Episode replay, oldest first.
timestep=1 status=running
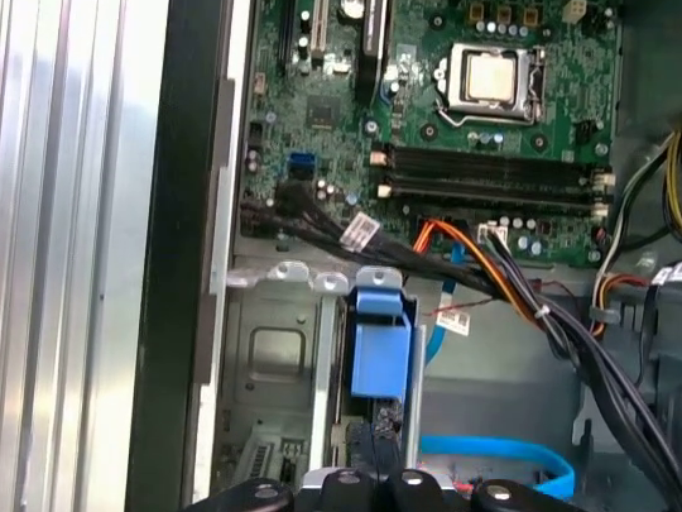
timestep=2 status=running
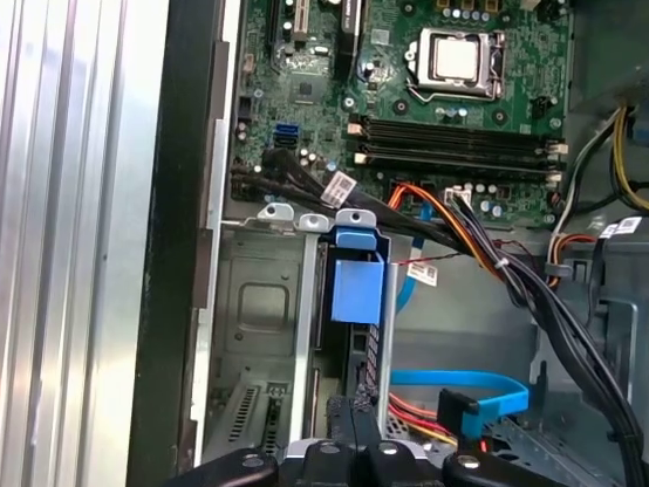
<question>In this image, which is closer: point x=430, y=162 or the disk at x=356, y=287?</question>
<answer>the disk at x=356, y=287</answer>
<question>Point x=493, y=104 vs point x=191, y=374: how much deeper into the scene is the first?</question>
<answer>approx. 162 mm</answer>
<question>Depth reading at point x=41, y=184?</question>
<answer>approx. 345 mm</answer>
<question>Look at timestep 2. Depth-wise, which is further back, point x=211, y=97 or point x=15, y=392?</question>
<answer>point x=15, y=392</answer>
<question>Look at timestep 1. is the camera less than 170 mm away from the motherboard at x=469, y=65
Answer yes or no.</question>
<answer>no</answer>
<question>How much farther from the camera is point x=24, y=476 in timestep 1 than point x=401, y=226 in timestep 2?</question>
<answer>58 mm</answer>
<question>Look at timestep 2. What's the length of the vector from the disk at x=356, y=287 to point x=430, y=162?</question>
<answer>approx. 145 mm</answer>
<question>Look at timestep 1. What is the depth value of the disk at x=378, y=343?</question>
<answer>approx. 189 mm</answer>
